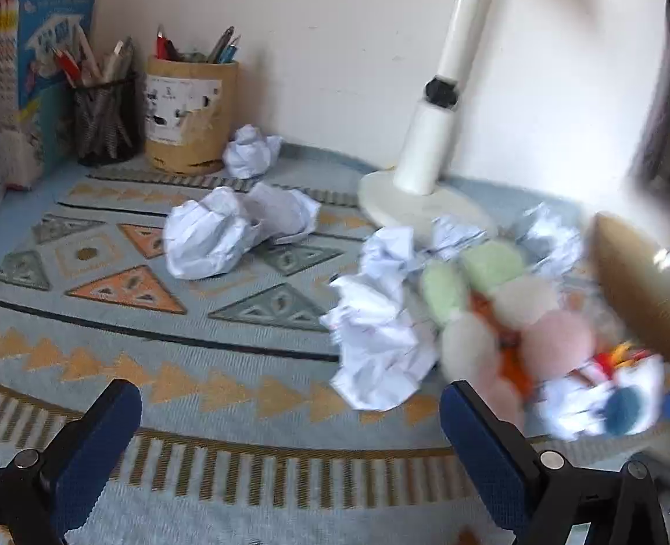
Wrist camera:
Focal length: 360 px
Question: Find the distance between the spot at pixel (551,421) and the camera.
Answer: 17.4 cm

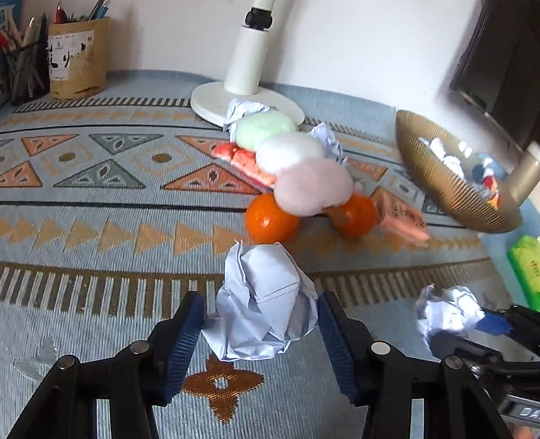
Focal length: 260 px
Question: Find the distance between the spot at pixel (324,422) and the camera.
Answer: 10.9 cm

